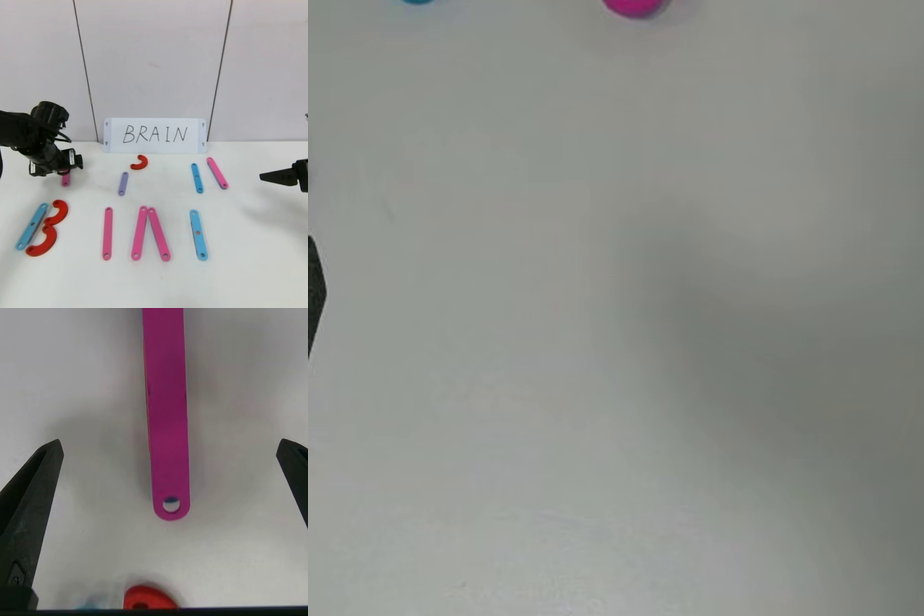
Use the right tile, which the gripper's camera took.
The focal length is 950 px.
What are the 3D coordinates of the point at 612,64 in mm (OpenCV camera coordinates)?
(-1, -73, 285)

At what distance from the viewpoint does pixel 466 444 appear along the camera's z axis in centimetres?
27.4

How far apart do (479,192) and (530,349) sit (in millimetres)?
50

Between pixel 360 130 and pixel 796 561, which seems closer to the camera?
pixel 796 561

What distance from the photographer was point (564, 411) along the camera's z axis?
27.2cm

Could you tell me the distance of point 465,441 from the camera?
0.274 meters

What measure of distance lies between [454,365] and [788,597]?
0.114 meters

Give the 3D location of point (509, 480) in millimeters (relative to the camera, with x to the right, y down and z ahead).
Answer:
(-30, 49, 271)

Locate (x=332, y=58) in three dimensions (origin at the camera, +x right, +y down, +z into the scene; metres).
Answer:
(-0.090, -0.079, 0.297)

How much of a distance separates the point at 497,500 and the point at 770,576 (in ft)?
0.259

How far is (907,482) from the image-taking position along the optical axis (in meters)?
0.257

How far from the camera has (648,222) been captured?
0.276m

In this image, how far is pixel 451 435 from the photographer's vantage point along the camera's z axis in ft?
0.902

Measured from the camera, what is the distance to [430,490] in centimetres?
27.3

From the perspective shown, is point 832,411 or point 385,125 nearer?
point 832,411

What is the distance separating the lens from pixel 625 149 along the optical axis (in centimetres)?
28.0

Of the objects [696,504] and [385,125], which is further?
[385,125]

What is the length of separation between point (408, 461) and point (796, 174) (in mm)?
140

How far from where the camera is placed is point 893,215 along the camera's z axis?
0.878ft

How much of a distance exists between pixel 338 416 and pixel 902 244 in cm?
17.1

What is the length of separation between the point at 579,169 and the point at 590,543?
0.354 ft
